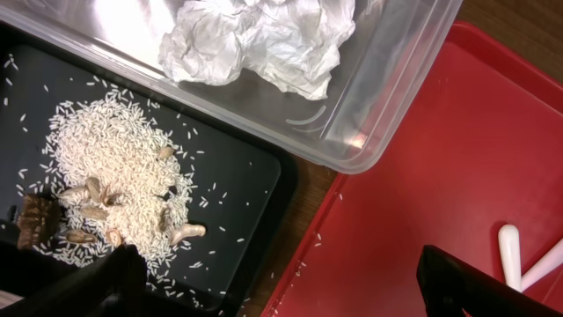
side offset from the gripper to the black tray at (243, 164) ... Left 35 millimeters.
the black tray along-axis offset from the gripper tips ... 162 millimeters.
